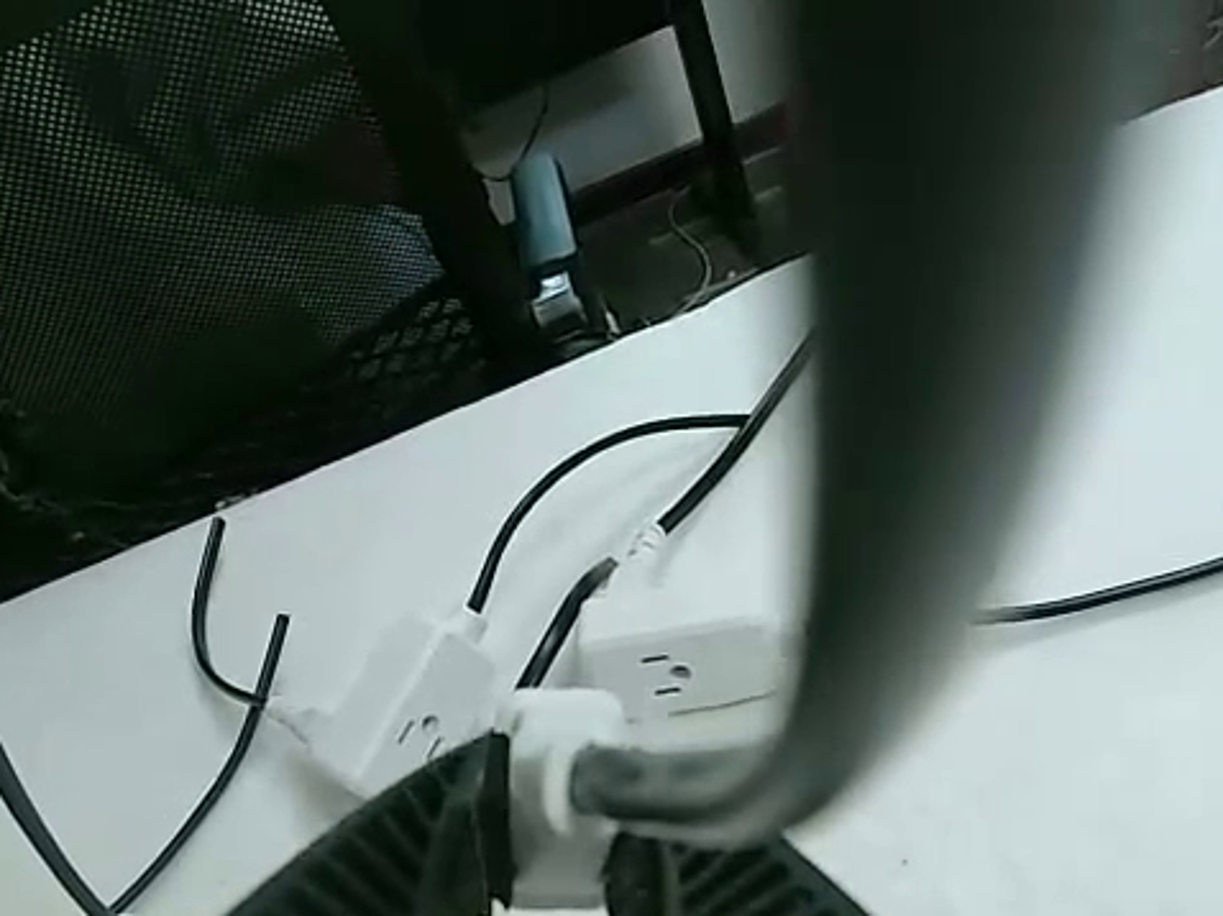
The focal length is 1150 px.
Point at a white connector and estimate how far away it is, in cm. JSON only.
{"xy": [418, 702], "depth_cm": 28.8}
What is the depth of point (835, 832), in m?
0.26
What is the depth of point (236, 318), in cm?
61.6
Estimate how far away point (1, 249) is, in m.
0.53
